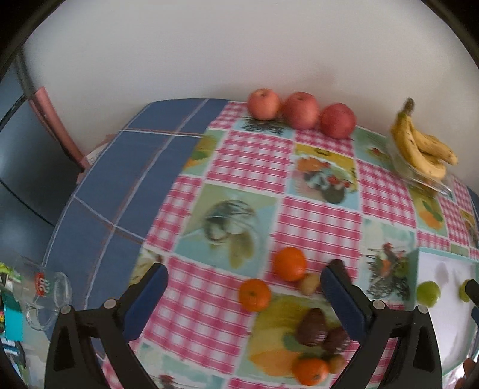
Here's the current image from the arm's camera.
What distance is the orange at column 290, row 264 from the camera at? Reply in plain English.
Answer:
Looking through the camera, the orange at column 290, row 264 is about 18.5 cm away.
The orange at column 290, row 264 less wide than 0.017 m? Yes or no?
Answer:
No
